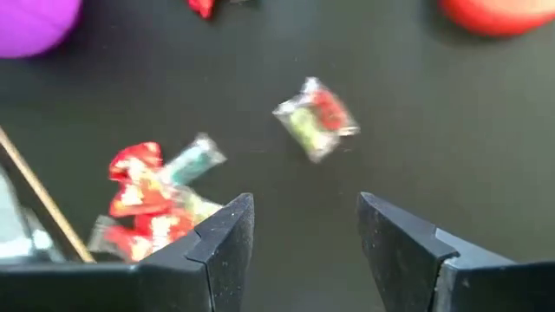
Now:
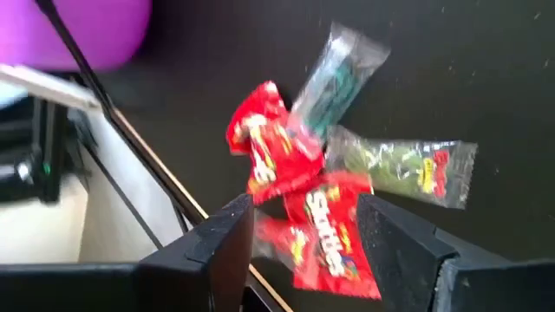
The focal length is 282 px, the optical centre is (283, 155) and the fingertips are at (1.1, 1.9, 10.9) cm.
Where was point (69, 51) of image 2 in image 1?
out of view
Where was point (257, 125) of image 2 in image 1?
[135, 166]
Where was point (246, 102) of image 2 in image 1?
[131, 149]
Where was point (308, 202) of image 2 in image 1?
[152, 222]
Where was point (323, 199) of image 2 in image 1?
[165, 223]
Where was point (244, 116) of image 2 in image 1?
[126, 157]
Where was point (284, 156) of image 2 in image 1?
[148, 191]
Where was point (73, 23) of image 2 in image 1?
out of view
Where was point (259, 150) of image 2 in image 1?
[131, 182]
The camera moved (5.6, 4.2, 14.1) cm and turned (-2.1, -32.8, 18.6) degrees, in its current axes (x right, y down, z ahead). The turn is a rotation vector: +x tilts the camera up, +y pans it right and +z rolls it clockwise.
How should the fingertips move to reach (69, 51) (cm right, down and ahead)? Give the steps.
Match in image 1: out of view, so can't triangulate
Depth by eye ≈ 21.2 cm
Right of the camera ≈ -16.3 cm
Down from the camera ≈ -7.9 cm
From the fingertips = (right, down, depth) - fingertips = (-16.3, -7.9, 21.2) - (1.1, 1.9, 10.9) = (-17.4, -9.8, 10.3) cm
Between the fingers? no
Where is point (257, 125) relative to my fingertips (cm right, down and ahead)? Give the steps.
Match in image 1: (135, 166)
Lens distortion: small
Corrected for the turn = (135, 166) rotated by (2.1, 32.8, -18.6) degrees = (314, 172)
Shift in x = 314 - 257 = 57 px
Pixels from centre = 314 - 283 = 31 px
Depth = (focal length · move right - pixels from centre · move ahead) / shift = (282 · 5.6 - 31 · 14.1) / 57 = (1579.2 - 437.1) / 57 = 1142.1 / 57 = 20.0 cm
Right of the camera = (x - centre x) · depth / focal length = (257 - 283) · 20.0 / 282 = -1.8 cm
Down from the camera = (y - centre y) · depth / focal length = (125 - 155) · 20.0 / 282 = -2.1 cm
From the fingertips = (right, down, depth) - fingertips = (-1.8, -2.1, 20.0) - (1.1, 1.9, 10.9) = (-2.9, -4.0, 9.1) cm
Between the fingers? no
